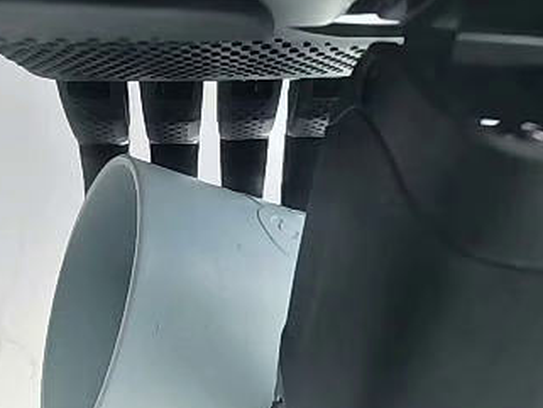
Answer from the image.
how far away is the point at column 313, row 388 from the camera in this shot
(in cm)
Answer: Approximately 8.2 cm.
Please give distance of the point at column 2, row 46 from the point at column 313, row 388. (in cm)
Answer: Close to 7.1 cm.
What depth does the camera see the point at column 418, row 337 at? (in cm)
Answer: Somewhere near 6.4 cm.
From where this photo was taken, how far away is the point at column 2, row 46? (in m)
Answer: Close to 0.072 m.
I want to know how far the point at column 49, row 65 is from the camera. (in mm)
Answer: Its depth is about 90 mm.
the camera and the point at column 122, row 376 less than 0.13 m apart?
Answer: yes
